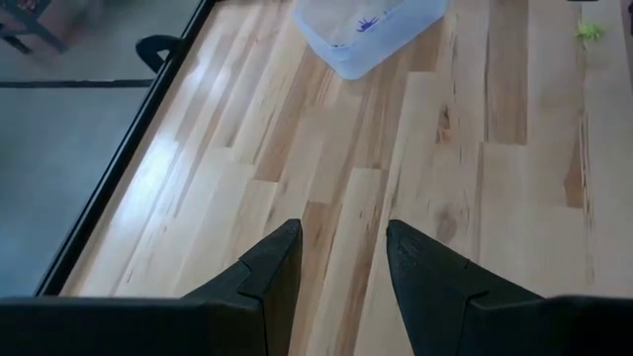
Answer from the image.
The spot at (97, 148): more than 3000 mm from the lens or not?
nope
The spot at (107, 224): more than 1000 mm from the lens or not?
nope
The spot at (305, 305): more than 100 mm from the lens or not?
yep
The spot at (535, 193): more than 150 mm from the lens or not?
yep
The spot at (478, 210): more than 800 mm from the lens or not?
nope
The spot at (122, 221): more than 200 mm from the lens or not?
yep
